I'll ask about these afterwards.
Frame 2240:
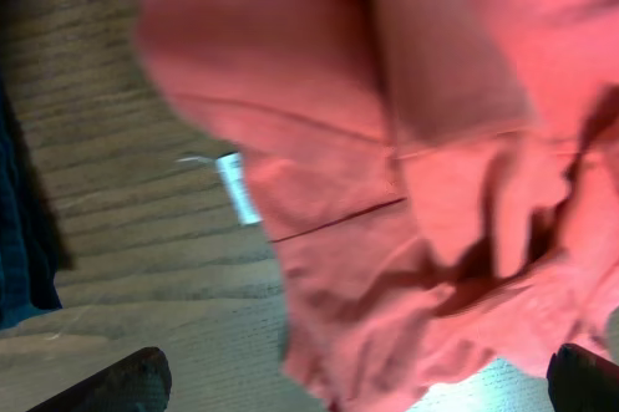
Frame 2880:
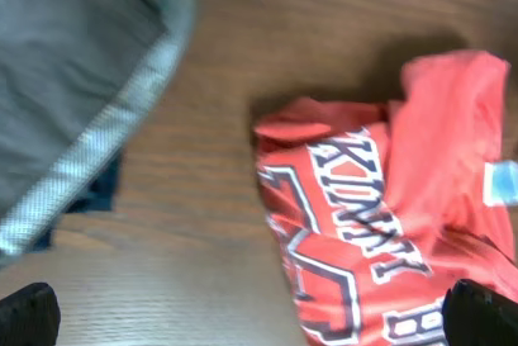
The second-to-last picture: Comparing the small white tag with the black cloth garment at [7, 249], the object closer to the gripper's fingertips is the small white tag.
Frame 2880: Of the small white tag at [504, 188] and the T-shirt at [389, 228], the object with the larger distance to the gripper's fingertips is the small white tag.
